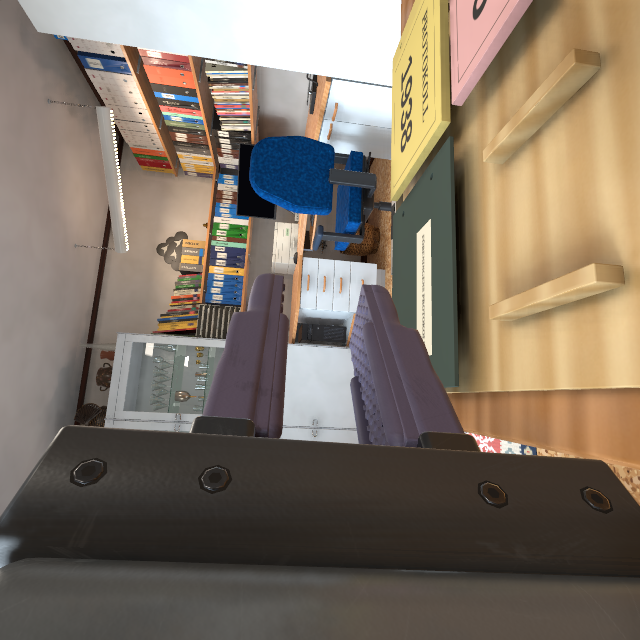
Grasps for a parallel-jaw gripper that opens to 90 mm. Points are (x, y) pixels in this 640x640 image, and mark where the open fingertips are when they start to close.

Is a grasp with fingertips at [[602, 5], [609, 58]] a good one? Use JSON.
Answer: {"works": false, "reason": "slips"}

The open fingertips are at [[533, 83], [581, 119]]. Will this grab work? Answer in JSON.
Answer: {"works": true}

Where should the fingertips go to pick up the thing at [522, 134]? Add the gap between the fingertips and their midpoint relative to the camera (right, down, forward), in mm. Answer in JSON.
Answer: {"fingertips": [[527, 165], [528, 91]], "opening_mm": 51, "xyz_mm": [138, -128, 263]}

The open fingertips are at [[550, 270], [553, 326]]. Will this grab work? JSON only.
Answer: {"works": true}

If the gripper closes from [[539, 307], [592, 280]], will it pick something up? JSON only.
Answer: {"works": false, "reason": "too_narrow"}

